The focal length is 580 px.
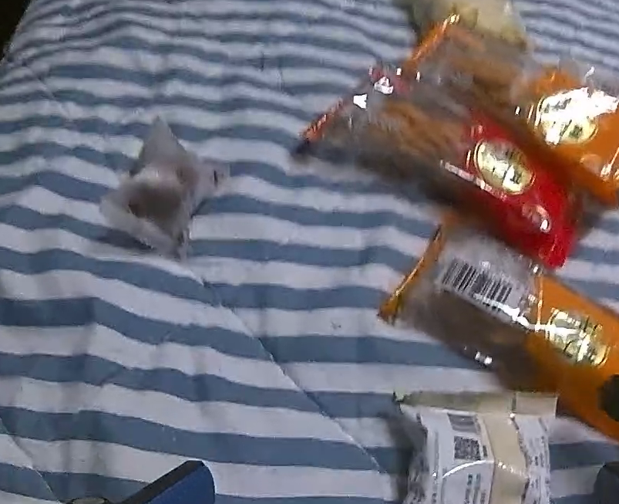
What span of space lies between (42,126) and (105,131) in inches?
1.35

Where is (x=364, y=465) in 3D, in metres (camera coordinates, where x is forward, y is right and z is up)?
(0.185, 0.017, -0.072)

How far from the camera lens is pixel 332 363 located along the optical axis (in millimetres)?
208

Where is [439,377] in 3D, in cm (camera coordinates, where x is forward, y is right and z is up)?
(20.8, 4.8, -4.7)

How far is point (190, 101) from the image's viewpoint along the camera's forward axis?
28.1cm

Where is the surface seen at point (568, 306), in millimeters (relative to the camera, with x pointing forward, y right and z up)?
(204, 98, -19)

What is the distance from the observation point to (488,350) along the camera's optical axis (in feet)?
0.693

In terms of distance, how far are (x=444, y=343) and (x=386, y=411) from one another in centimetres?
3.8

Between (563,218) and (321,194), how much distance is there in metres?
0.111

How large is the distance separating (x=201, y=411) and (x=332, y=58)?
20.9 cm

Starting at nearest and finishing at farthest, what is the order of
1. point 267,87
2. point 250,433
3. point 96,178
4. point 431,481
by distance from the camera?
point 431,481
point 250,433
point 96,178
point 267,87

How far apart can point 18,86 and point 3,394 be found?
179mm

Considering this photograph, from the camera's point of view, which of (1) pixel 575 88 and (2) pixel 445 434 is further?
(1) pixel 575 88

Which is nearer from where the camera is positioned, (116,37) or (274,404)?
(274,404)

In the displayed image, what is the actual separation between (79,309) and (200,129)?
10.8 centimetres

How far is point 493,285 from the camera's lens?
0.681 ft

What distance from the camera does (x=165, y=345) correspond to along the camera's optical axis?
203 mm

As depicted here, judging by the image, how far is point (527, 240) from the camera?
24.6cm

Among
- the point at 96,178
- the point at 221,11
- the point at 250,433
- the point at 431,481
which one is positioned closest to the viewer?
the point at 431,481

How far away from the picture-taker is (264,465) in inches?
7.16

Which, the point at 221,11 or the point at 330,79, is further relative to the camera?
the point at 221,11

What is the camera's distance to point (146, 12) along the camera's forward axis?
12.92 inches

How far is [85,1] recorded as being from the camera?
0.345 metres
